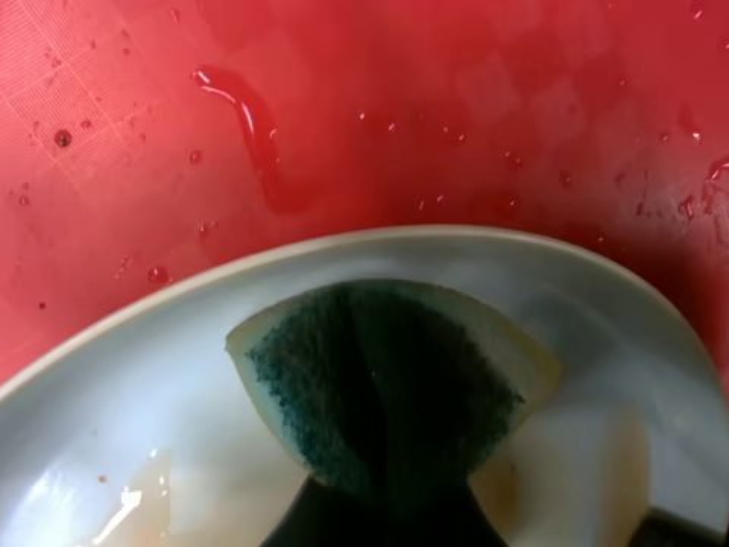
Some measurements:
Camera distance of point <230, 195> in mm? Number only.
Answer:
100
Camera distance of point <331, 231> in mm? Number only.
Answer:
105
Camera distance of point <25, 129> in mm? Number only.
Answer:
92
Camera distance of point <345, 41> in mm? Number only.
Answer:
96
Camera distance of point <205, 482> in mm? Number only.
Answer:
104
